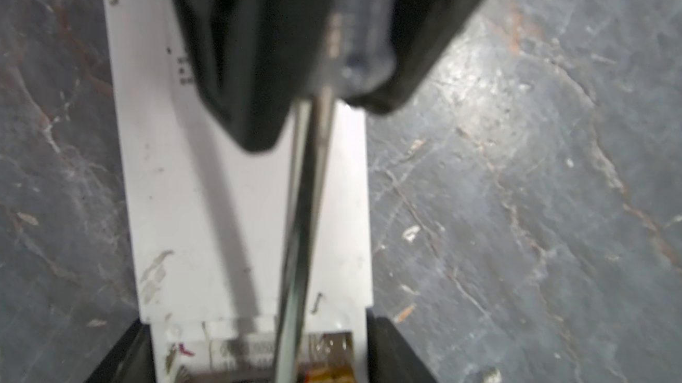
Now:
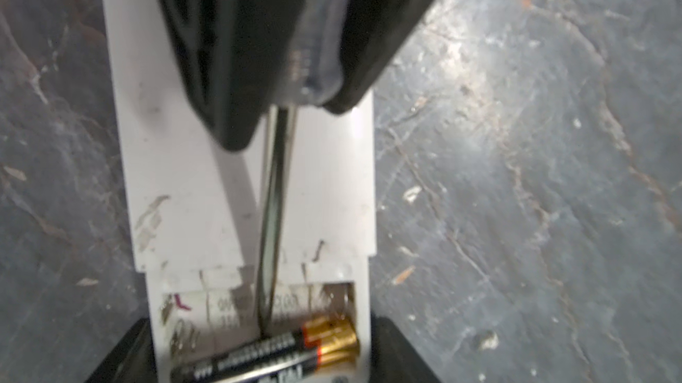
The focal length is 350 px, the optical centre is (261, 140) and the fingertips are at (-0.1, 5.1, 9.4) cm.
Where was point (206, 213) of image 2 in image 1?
[208, 267]
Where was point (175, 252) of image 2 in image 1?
[179, 305]
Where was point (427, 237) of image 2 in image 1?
[427, 276]
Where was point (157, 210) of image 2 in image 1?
[162, 264]
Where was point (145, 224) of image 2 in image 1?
[149, 278]
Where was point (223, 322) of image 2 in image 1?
[225, 367]
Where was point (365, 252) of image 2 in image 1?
[362, 303]
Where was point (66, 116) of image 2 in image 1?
[77, 163]
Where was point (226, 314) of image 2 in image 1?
[228, 360]
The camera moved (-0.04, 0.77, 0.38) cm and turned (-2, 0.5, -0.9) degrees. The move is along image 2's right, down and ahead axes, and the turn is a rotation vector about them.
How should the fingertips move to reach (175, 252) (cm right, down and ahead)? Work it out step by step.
Match in image 1: (179, 305)
Lens distortion: small, but non-square pixels can throw off triangulation
Estimated depth ~ 7.6 cm
Right of the camera = (x - centre x) * depth / focal length = (175 - 261) * 7.6 / 350 = -1.9 cm
Down from the camera = (y - centre y) * depth / focal length = (252 - 140) * 7.6 / 350 = 2.4 cm
From the fingertips = (right, down, depth) - fingertips = (-1.9, 2.4, 7.6) - (-0.1, 5.1, 9.4) = (-1.8, -2.7, -1.8) cm
Would closing now pinch that exact spot? no
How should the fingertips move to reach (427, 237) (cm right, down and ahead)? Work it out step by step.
Match in image 1: (427, 276)
Lens distortion: small, but non-square pixels can throw off triangulation
Estimated depth ~ 9.4 cm
Right of the camera = (x - centre x) * depth / focal length = (427 - 261) * 9.4 / 350 = 4.5 cm
Down from the camera = (y - centre y) * depth / focal length = (237 - 140) * 9.4 / 350 = 2.6 cm
From the fingertips = (right, down, depth) - fingertips = (4.5, 2.6, 9.4) - (-0.1, 5.1, 9.4) = (4.6, -2.5, 0.0) cm
Would closing now pinch that exact spot? no
